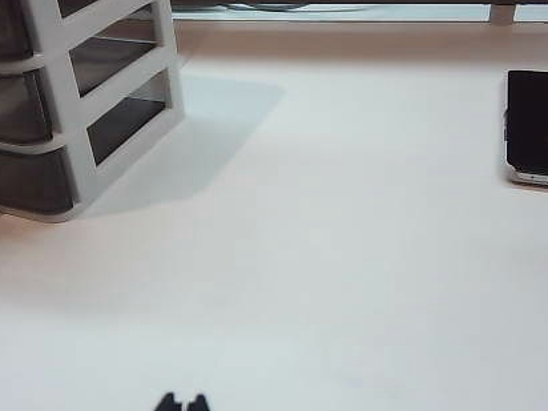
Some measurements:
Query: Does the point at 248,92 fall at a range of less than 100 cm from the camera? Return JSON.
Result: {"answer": true}
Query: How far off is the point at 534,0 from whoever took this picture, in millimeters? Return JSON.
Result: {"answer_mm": 613}
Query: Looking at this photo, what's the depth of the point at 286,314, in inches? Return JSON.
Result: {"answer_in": 11.9}
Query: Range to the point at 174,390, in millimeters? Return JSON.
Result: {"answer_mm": 266}
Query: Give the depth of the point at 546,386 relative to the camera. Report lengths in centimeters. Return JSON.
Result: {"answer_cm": 26.6}
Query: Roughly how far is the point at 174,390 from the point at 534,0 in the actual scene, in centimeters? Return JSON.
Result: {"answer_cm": 54.1}
